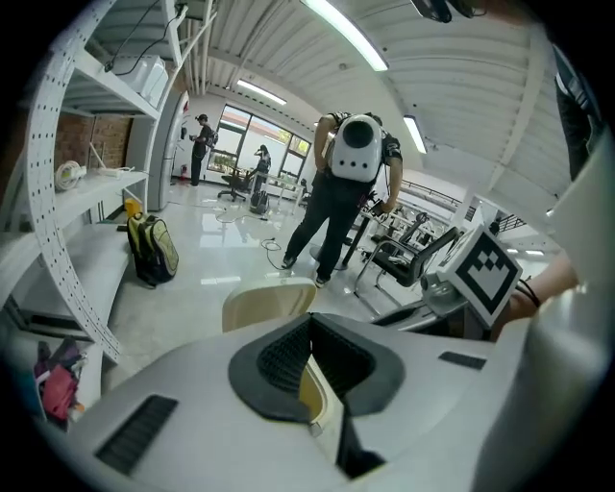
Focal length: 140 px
Guess how far the spot at pixel (x=407, y=166) is from the lens. Use m. Roughly is fine. Answer: 3.5 m
Need to know the nearer one: the spot at pixel (x=339, y=261) or the spot at pixel (x=273, y=216). Answer: the spot at pixel (x=339, y=261)
Give a pixel on a standing person, and its distance along the optical axis in m. Answer: (x=341, y=191), 1.0 m
